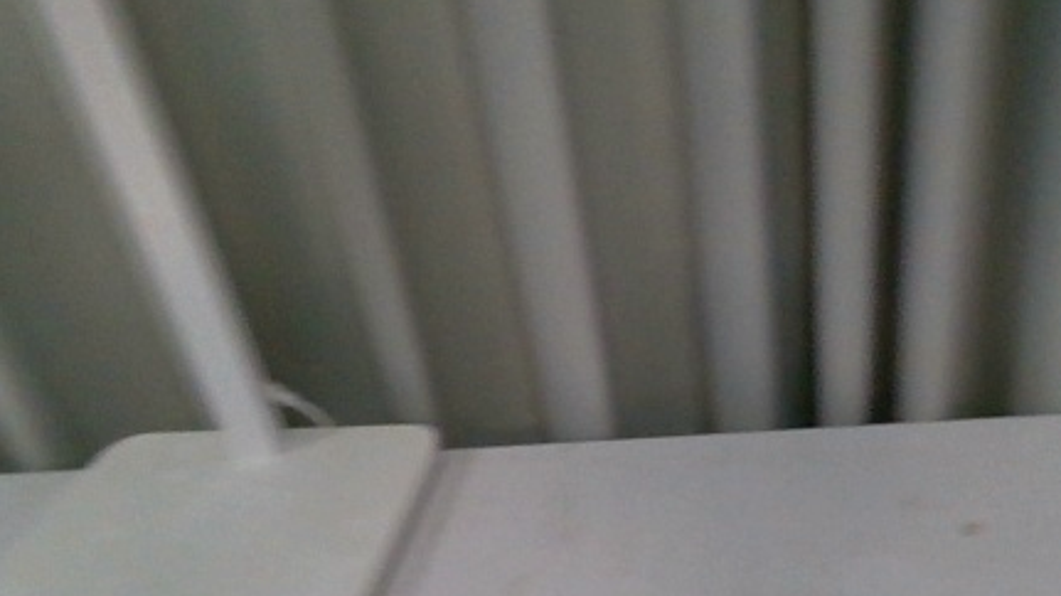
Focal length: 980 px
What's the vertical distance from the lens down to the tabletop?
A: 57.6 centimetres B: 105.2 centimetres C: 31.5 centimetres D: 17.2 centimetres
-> C
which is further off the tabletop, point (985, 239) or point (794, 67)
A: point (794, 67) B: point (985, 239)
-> A
